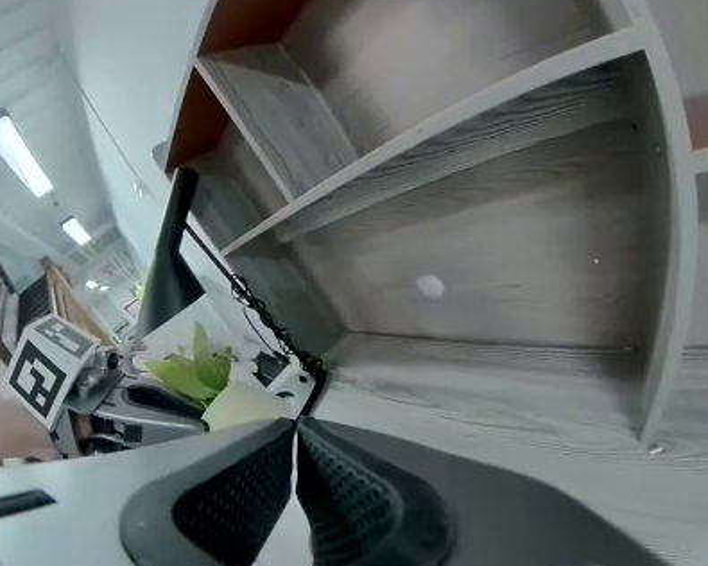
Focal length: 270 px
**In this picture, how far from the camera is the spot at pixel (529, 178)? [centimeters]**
about 26 cm

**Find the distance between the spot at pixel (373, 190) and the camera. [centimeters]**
about 37 cm

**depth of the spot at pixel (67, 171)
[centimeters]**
about 182 cm

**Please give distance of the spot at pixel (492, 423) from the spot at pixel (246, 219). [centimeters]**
about 58 cm

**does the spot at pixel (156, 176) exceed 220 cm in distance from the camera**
nope

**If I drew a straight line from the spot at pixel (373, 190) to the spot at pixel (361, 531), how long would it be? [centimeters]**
about 36 cm

